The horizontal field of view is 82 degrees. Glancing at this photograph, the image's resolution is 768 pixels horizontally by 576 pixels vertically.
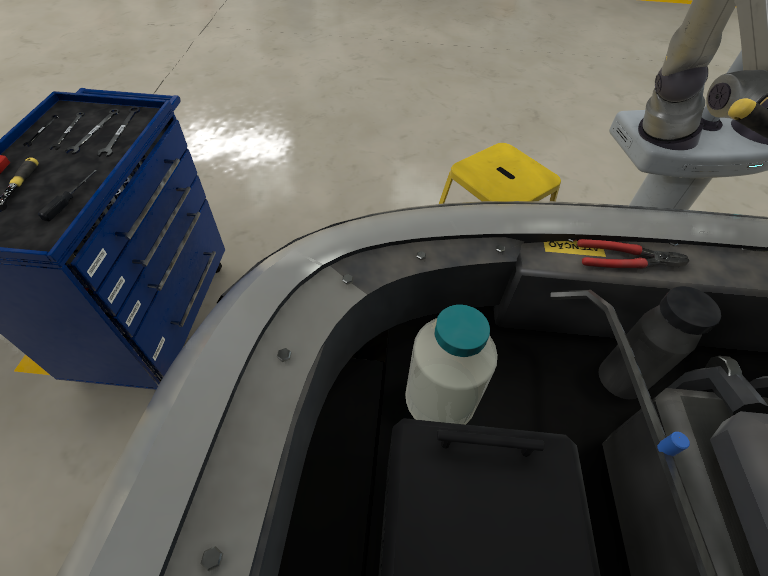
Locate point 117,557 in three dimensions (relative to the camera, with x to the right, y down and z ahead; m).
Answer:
(-0.186, 0.188, 0.307)

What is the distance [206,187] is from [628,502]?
2288 millimetres

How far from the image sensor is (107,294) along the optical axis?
3.765ft

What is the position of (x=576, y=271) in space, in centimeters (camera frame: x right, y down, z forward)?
(31.0, -2.7, 70.8)

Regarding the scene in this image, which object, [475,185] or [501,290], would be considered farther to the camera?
[475,185]

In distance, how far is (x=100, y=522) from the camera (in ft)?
1.096

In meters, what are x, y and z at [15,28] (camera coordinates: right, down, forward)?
(-2.862, -2.016, 3.411)

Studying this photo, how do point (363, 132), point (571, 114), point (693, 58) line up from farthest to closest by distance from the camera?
point (571, 114)
point (363, 132)
point (693, 58)

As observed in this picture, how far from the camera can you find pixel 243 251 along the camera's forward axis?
204.2 cm

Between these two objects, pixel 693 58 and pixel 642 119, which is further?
pixel 642 119

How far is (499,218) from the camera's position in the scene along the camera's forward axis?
0.735m

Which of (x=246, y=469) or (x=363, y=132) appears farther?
(x=363, y=132)

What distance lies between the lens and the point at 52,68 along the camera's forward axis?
9.984 ft

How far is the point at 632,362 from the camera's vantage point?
21.58 inches

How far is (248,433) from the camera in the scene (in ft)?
1.313

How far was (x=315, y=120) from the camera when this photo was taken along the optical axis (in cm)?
274.6

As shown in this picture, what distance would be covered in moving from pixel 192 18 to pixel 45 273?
3499 millimetres

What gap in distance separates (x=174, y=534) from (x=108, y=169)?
46.28 inches

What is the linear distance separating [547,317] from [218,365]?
22.96 inches

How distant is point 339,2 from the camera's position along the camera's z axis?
3.952 meters

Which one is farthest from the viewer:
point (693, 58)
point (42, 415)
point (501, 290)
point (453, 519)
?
point (42, 415)

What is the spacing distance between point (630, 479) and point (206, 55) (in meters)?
3.683

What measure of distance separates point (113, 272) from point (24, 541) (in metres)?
0.873
